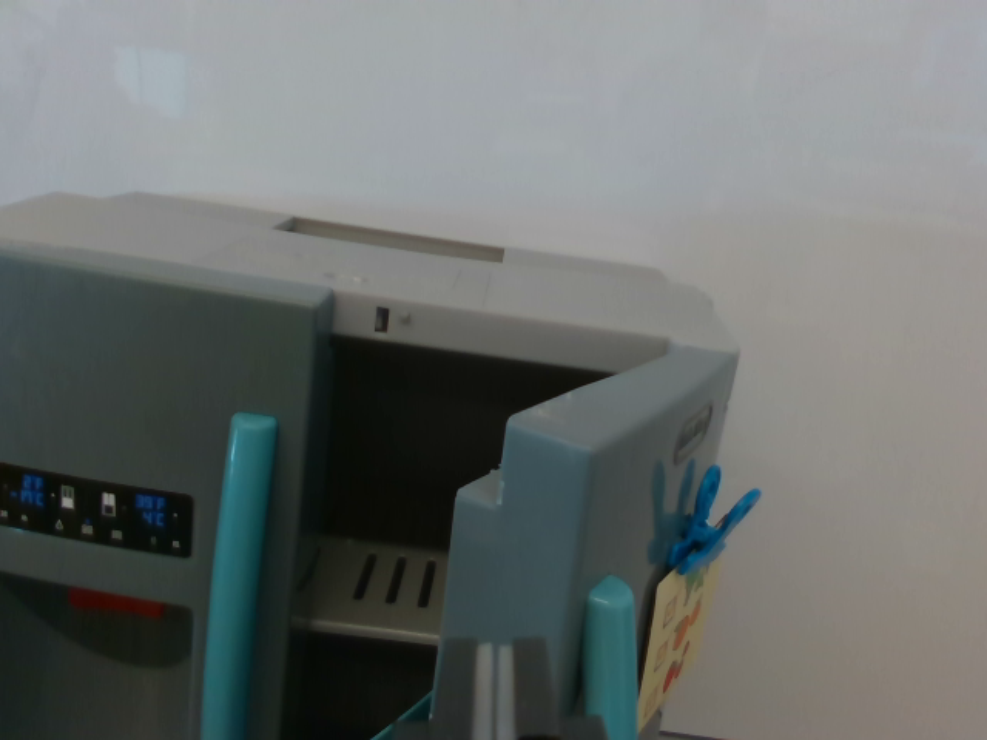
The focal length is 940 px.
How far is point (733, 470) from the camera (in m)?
0.616
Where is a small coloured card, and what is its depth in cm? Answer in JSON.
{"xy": [679, 632], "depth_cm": 39.9}
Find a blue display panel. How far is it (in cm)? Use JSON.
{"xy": [93, 512], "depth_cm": 39.2}
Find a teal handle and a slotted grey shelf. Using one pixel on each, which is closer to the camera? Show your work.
Teal handle: at (239, 571), depth ≈ 37.6 cm
Slotted grey shelf: at (378, 585), depth ≈ 51.1 cm
Comparison: 37.6 < 51.1
Closer: teal handle
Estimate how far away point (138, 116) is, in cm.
58.4
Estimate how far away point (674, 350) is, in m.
0.383
